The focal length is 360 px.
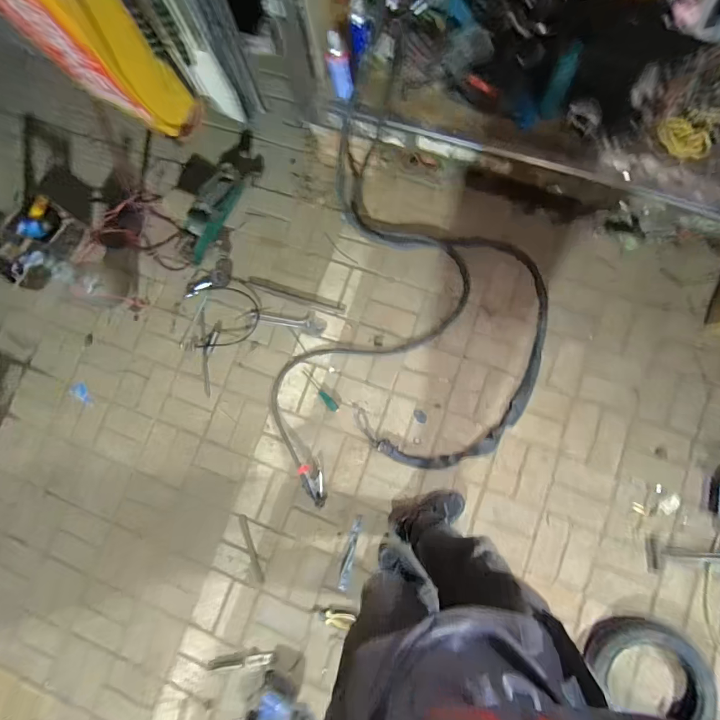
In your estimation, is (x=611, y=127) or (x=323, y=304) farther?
(x=323, y=304)

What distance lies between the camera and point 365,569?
117.6 centimetres

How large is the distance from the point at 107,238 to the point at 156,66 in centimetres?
70.0

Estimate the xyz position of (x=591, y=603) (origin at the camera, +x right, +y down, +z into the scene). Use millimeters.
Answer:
(714, 752, 1108)

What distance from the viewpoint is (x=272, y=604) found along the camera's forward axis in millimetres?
1191

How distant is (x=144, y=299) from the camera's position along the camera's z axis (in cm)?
135.8

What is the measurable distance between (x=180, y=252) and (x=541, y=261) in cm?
135.1

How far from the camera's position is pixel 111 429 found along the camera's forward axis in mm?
1345

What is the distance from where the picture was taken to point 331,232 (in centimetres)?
134.2

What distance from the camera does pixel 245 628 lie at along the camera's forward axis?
1.189m

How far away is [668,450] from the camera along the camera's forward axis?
113.8 centimetres

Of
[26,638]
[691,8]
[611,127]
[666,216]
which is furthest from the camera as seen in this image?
[26,638]

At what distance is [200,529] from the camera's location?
4.148 ft

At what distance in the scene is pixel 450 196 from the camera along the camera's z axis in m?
1.303

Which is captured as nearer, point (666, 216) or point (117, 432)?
point (666, 216)

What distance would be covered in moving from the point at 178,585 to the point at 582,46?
77.20 inches

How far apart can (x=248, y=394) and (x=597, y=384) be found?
1.205 meters

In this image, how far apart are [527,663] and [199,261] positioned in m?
1.451

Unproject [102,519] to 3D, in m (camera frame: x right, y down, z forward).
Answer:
(-0.952, 0.590, 1.328)

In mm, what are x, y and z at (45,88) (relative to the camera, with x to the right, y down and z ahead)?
(-1336, -1152, 1526)

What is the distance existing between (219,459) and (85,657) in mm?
812

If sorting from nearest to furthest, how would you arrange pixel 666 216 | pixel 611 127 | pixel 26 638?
pixel 611 127, pixel 666 216, pixel 26 638
